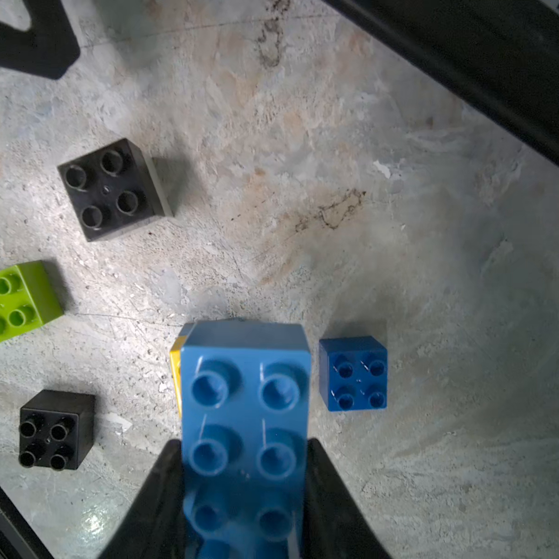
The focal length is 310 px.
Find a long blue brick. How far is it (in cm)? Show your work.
Location: (246, 362)
Opposite edges: (182, 439), (305, 439)
Apparent size = 305 - 182 = 123 px
Physical size ≈ 2.9 cm
Distance = focal length · physical size / apparent size = 310 · 2.9 / 123 = 7.3 cm
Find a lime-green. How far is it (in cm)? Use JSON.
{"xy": [10, 299], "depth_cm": 15.8}
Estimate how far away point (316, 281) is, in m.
0.177
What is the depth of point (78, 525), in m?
0.202
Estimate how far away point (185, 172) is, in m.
0.166
